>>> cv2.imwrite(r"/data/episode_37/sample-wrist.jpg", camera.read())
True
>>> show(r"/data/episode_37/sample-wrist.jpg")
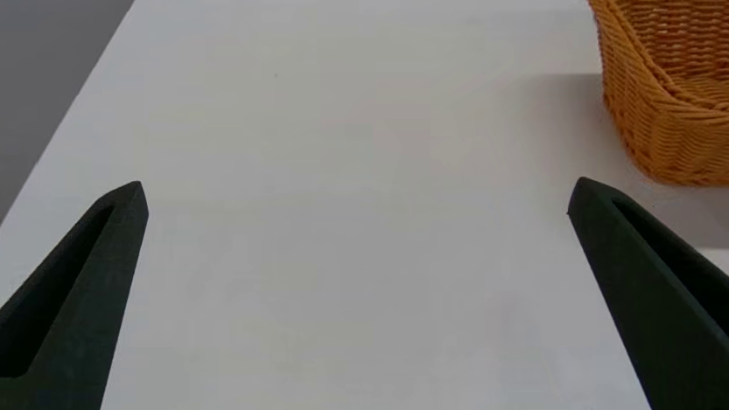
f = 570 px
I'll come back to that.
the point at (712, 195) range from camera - 416 mm
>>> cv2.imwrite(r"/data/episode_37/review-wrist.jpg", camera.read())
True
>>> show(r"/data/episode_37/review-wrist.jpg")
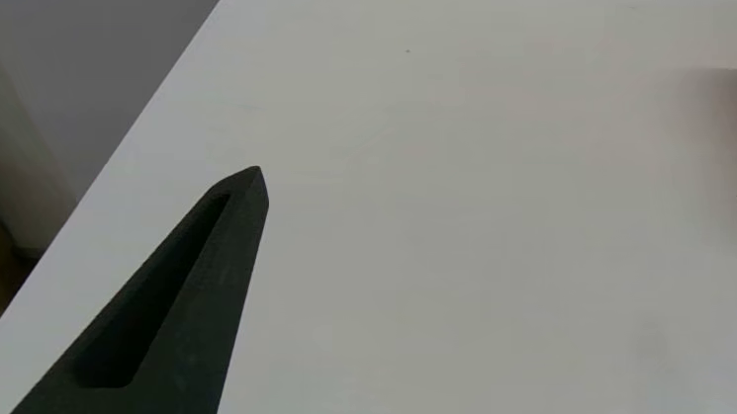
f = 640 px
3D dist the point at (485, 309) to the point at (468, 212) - 72 mm
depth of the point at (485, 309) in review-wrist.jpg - 327 mm
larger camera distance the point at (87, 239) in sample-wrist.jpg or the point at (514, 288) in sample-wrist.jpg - The point at (514, 288) in sample-wrist.jpg
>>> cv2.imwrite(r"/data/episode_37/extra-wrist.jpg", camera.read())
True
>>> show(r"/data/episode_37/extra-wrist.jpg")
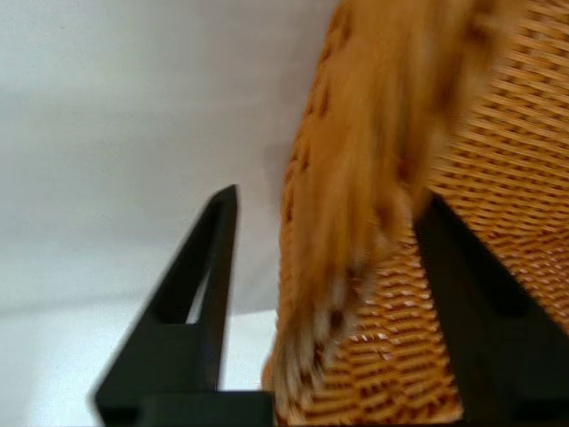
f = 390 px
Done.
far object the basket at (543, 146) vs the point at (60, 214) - The basket at (543, 146)
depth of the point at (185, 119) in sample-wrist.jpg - 463 mm
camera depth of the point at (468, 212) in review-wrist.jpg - 379 mm
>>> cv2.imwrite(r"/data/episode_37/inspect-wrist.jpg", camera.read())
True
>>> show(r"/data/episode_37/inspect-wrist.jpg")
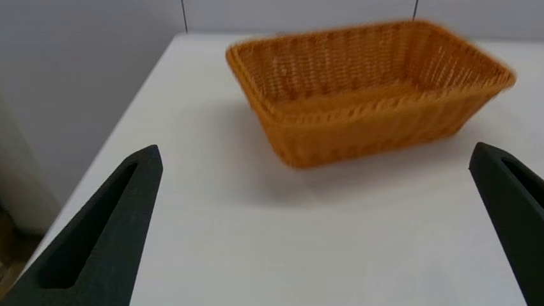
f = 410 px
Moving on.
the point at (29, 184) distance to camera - 1108 mm
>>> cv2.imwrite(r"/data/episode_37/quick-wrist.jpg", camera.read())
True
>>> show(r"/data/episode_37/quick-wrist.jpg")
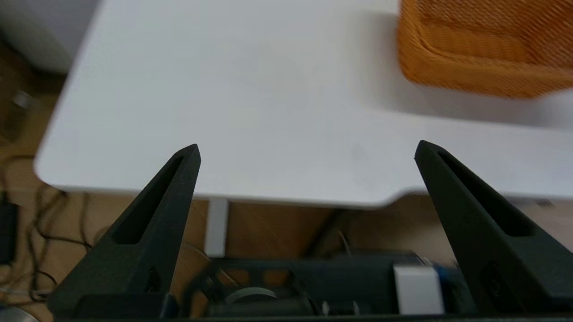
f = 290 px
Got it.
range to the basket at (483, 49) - 479 mm
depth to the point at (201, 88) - 381 mm
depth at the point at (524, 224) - 79 mm
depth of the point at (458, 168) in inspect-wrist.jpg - 449 mm
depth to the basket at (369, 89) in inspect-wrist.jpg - 590 mm
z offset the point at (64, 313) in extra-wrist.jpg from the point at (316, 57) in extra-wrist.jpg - 38 mm
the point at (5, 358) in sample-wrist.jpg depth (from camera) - 75 mm
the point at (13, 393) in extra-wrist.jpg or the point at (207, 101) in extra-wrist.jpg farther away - The point at (13, 393) in extra-wrist.jpg
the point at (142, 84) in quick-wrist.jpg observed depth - 370 mm
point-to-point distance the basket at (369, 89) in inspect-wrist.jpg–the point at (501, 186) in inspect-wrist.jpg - 501 mm
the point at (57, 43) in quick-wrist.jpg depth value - 945 mm
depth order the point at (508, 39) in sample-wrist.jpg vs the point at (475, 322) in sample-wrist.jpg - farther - The point at (508, 39) in sample-wrist.jpg
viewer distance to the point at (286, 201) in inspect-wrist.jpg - 414 mm
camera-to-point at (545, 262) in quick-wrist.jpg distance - 68 mm
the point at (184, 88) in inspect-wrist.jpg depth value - 591 mm
